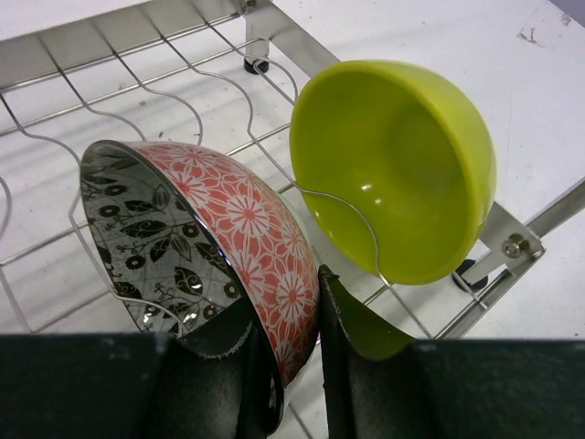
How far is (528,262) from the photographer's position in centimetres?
18.9

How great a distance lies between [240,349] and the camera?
0.231 feet

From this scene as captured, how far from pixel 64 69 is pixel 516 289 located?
1.155 feet

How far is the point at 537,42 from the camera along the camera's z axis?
1.329 feet

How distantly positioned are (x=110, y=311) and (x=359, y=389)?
0.654 ft

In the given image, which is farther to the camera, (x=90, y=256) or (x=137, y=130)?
(x=137, y=130)

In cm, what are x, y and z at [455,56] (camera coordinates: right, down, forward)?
(16.3, -17.7, 37.3)

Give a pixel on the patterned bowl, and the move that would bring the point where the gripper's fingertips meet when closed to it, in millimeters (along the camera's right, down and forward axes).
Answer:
(228, 229), offset (-17, -17, -55)

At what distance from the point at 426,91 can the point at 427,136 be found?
0.155 ft

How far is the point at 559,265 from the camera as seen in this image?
267mm

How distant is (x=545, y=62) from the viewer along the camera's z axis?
38.9 centimetres

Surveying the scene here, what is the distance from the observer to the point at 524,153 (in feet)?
1.05

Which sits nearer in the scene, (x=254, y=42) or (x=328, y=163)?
(x=328, y=163)

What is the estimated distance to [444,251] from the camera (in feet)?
0.57

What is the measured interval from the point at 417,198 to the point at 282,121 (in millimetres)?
148

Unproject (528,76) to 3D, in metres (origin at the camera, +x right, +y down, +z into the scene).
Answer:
(0.241, -0.157, 0.374)

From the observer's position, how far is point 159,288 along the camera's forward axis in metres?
0.17

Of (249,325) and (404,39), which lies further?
(404,39)

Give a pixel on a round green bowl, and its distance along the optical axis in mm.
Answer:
[393, 165], 195 mm
